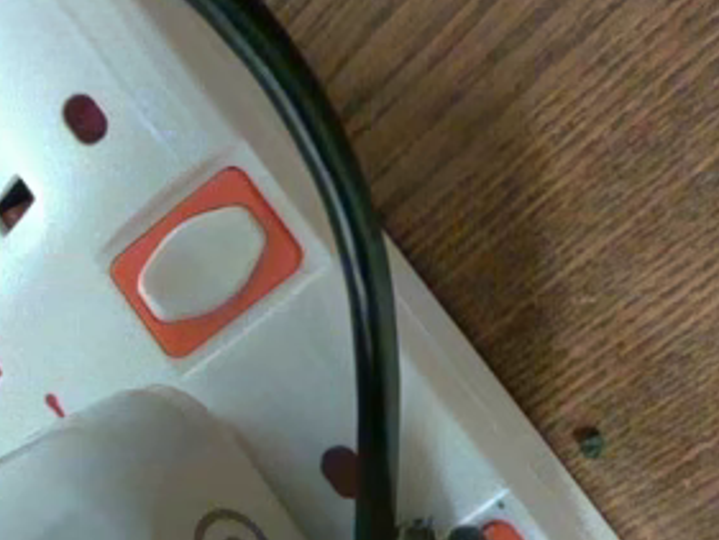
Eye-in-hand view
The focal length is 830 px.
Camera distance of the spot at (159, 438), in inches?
3.6 in
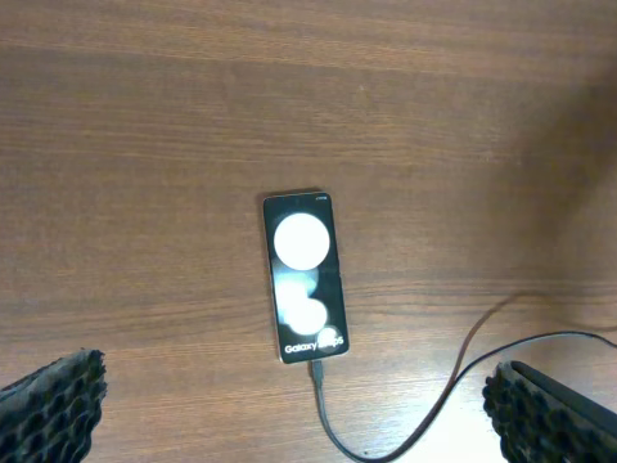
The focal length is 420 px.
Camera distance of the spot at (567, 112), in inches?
20.3 in
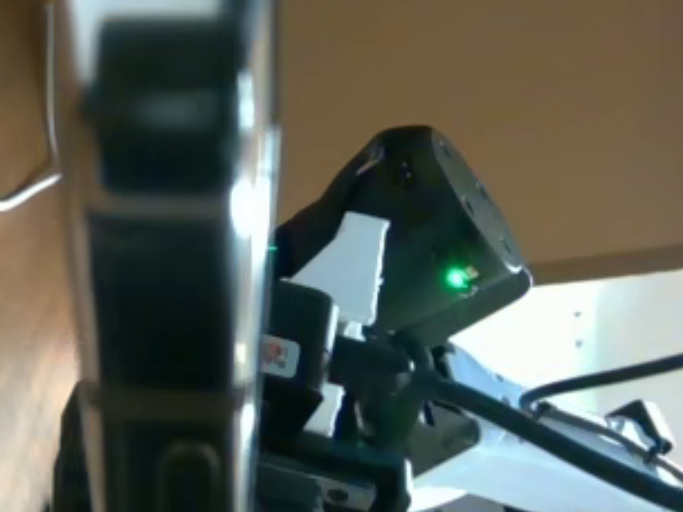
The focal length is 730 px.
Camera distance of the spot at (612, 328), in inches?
121.1 in
